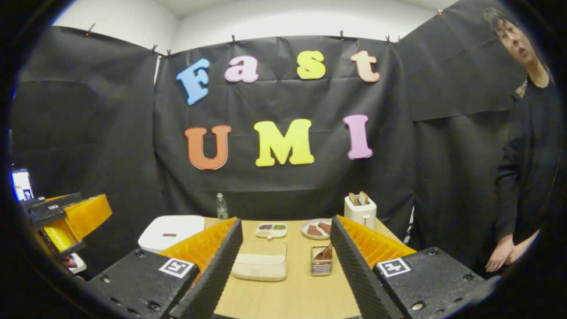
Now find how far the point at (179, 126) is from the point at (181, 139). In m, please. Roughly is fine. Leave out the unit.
0.10
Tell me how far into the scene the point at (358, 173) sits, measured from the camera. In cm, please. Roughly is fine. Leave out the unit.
112
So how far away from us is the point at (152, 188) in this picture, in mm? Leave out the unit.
938
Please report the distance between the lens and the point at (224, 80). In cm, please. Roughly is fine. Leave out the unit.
109
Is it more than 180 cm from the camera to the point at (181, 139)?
No.
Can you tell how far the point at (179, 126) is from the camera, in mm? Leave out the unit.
1066
